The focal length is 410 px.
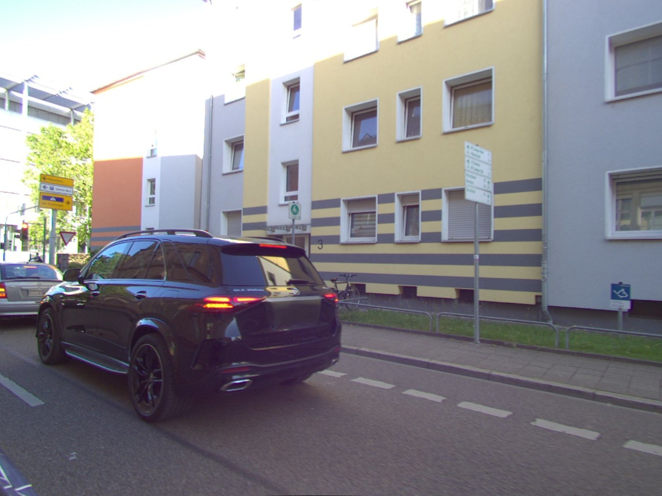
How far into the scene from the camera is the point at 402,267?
11317mm

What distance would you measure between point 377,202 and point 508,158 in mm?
3666

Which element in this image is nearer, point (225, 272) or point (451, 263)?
point (225, 272)

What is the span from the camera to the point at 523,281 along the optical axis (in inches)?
374

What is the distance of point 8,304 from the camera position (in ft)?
26.5

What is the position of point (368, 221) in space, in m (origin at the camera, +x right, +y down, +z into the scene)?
(1.14, -0.78, 12.63)

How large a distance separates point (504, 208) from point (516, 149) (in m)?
1.34

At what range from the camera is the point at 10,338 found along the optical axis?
748cm

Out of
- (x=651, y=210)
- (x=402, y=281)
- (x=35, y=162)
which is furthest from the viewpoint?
(x=35, y=162)

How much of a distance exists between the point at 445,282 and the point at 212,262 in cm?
803

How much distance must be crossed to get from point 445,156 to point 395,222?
7.04ft

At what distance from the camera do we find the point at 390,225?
38.0 ft

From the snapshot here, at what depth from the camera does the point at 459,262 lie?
10.4m

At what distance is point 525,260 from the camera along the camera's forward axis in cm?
950

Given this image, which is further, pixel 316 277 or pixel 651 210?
pixel 651 210

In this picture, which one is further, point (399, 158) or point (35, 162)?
point (35, 162)

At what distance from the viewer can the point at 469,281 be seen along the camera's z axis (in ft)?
33.6

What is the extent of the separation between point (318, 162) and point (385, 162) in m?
2.49

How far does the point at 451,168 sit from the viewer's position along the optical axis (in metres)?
10.6

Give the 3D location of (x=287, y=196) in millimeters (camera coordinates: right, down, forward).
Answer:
(-1511, -1750, 14353)

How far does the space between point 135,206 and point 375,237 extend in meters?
17.6

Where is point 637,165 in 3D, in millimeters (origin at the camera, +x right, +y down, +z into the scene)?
(5993, -1570, 8286)

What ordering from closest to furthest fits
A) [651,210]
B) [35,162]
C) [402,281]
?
[651,210] < [402,281] < [35,162]
